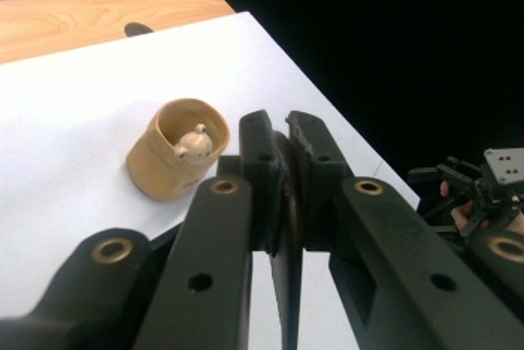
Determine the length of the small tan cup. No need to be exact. My estimate is 4 inches.
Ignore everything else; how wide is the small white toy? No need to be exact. About 1 inch.
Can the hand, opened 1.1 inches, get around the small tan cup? nope
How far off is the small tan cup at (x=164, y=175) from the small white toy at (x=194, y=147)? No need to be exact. Just about 2 inches.
